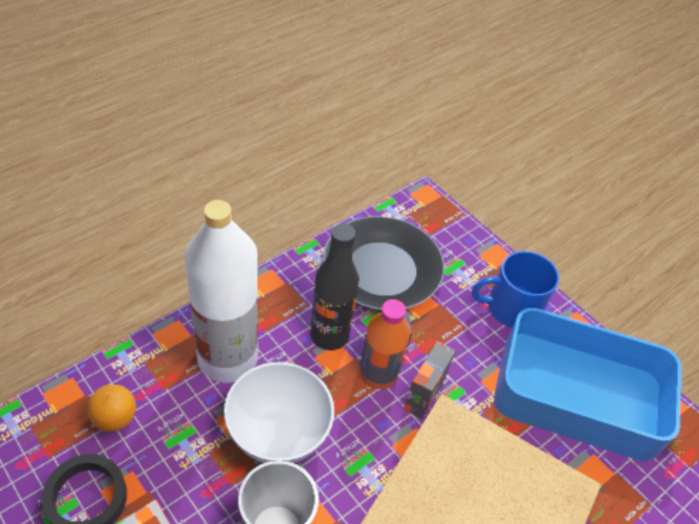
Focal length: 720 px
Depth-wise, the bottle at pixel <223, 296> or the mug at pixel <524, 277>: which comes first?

The bottle

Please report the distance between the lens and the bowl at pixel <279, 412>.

About 0.995m

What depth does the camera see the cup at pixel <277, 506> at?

About 0.909m

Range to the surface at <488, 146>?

About 2.840m

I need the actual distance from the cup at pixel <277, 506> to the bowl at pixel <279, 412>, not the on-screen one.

About 0.134m

